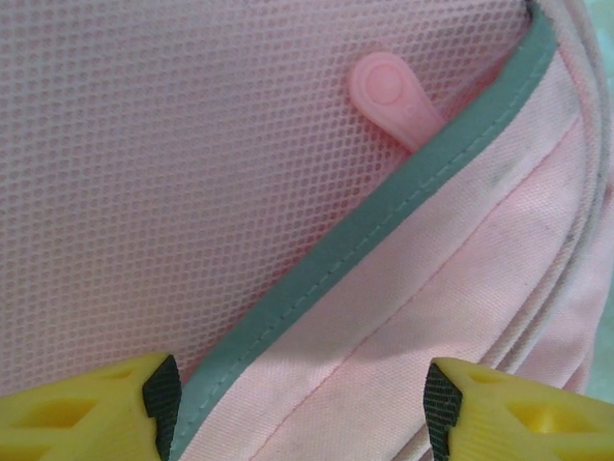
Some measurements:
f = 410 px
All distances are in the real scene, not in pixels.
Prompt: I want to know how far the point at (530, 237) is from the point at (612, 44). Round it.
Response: Approximately 16 centimeters.

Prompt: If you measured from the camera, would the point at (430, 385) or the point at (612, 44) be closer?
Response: The point at (430, 385).

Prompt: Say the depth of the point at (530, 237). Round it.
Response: Approximately 12 centimeters.

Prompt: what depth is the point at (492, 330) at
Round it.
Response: Approximately 12 centimeters.

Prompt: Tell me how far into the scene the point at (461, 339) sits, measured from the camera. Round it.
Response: Approximately 12 centimeters.

